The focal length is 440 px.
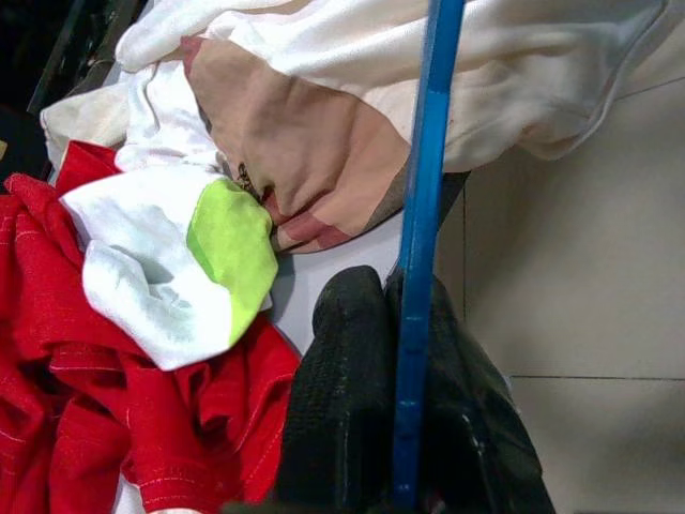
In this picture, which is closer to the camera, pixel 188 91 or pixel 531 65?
pixel 531 65

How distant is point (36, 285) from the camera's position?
227mm

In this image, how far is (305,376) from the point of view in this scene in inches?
2.58

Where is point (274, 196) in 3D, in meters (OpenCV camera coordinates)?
(-0.040, -0.034, 0.239)

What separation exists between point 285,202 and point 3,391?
171 millimetres

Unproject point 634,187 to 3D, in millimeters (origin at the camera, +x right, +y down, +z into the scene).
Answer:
(568, -140, 857)

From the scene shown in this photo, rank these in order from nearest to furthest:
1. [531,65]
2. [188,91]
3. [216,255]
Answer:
1. [531,65]
2. [216,255]
3. [188,91]

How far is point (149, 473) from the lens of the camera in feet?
0.602

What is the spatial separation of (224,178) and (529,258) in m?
0.833

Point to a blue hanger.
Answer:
(424, 215)

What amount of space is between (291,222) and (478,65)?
0.117 m

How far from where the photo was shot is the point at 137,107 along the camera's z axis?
0.382 m

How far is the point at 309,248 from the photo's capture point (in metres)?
0.233

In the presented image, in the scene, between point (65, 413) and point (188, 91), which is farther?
point (188, 91)

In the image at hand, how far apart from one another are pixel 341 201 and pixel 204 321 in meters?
0.090

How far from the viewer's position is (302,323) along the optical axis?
22.5cm

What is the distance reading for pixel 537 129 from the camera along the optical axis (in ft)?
0.614

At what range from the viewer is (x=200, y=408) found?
0.206 meters
